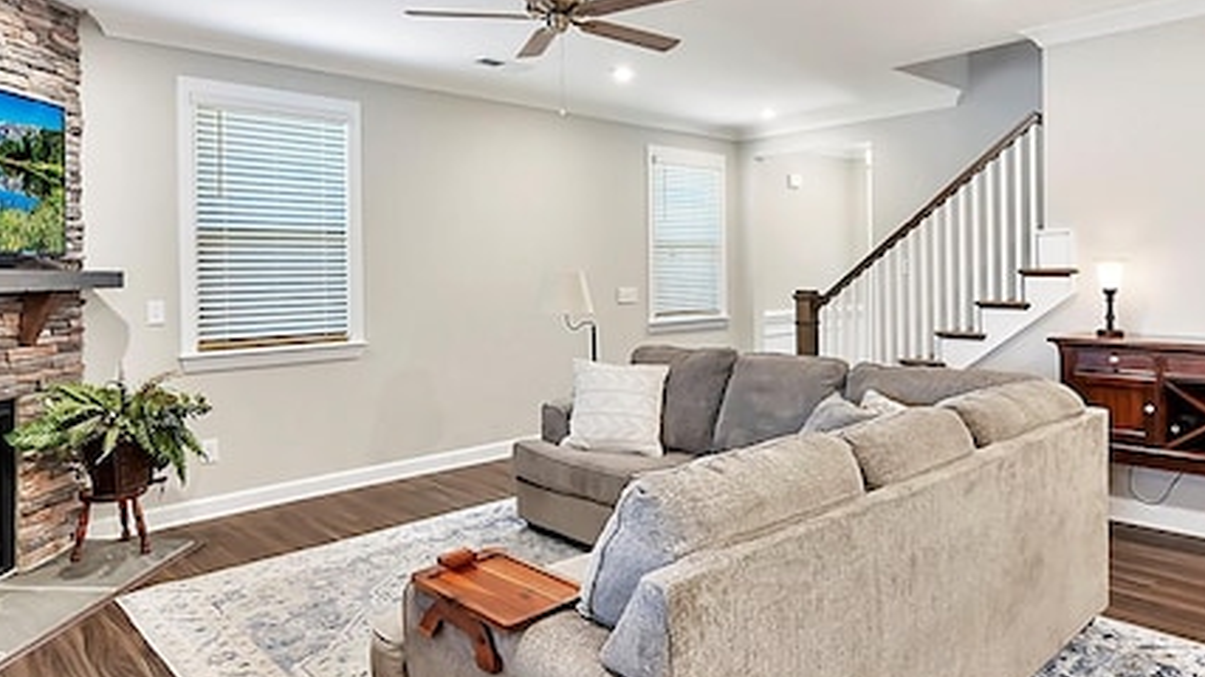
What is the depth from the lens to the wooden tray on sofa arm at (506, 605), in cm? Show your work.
Edge pixels: (412, 577), (579, 600)
True span across the view ~ 39.4 cm
Apparent span = sqrt((579 - 412)**2 + (600 - 577)**2) = 169 px
Focal length ~ 860 px
Distance = focal length * true span / apparent span = 860 * 39.4 / 169 = 200.5 cm
